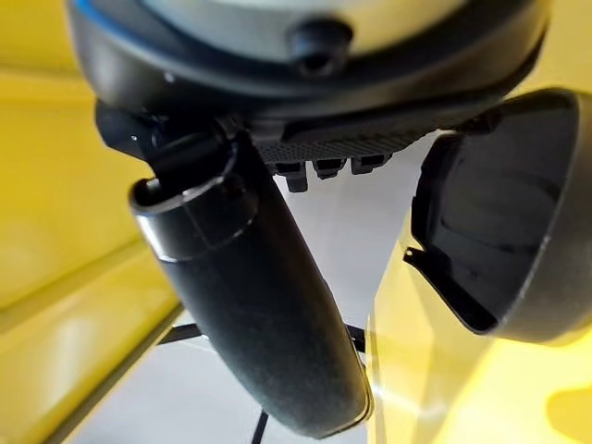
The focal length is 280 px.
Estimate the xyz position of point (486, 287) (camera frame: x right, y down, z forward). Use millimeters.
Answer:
(89, 26, 131)

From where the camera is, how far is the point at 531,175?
11.0cm

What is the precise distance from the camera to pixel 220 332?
2.54 inches

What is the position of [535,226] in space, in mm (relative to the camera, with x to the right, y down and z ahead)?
(92, -2, 107)

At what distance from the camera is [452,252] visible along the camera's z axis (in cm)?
16.2

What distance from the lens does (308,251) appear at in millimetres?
70

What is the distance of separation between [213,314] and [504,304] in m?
0.119

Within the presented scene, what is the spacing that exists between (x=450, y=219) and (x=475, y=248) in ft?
0.091

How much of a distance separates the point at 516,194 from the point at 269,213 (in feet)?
0.379

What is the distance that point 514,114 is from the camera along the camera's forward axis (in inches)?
4.59

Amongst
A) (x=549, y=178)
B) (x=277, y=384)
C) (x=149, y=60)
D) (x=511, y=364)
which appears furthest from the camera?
(x=511, y=364)

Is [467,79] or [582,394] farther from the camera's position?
[582,394]

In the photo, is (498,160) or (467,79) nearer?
(467,79)

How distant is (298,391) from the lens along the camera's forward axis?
7.3 cm

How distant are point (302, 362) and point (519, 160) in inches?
4.69

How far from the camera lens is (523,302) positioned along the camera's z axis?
0.105m

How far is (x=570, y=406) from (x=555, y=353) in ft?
0.084

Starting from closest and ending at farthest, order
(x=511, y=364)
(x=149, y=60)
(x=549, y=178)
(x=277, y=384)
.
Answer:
(x=149, y=60) → (x=277, y=384) → (x=549, y=178) → (x=511, y=364)

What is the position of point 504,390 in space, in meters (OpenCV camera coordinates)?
(0.129, 0.099, 0.172)

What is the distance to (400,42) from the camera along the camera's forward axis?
47mm

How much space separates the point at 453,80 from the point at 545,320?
0.110 metres

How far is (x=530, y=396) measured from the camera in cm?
15.2

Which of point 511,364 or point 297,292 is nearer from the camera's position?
point 297,292
